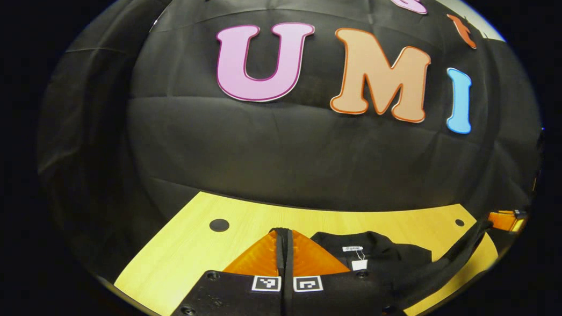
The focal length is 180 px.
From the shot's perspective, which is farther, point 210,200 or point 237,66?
point 210,200

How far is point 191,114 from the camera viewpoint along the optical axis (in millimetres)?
464

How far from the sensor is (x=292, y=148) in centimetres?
47.0

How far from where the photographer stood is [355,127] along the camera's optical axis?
0.423 meters

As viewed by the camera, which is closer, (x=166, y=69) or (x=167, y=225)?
(x=167, y=225)

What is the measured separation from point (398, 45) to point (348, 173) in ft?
1.632

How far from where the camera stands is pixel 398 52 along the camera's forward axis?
1.040ft

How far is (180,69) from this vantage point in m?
0.430

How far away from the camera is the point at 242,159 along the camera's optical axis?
0.501m

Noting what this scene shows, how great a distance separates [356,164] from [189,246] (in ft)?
1.668

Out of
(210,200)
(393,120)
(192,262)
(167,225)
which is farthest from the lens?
(210,200)

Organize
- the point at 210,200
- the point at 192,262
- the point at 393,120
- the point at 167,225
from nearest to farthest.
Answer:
the point at 192,262 → the point at 167,225 → the point at 393,120 → the point at 210,200

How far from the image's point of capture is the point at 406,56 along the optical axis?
31.3 cm

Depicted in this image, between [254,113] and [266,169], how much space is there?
188 millimetres

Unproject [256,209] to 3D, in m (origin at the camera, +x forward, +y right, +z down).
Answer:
(0.486, -0.074, 0.175)

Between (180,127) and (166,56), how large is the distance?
1.105 ft

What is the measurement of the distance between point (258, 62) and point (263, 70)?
0.112 feet

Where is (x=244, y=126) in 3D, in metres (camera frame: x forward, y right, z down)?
(0.460, -0.102, -0.101)

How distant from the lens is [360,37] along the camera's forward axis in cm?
32.5

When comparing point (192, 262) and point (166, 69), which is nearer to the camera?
point (192, 262)

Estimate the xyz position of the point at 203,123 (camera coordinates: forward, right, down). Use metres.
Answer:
(0.469, -0.235, -0.117)

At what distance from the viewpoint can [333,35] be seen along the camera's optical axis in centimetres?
34.2

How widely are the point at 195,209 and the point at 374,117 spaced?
592mm
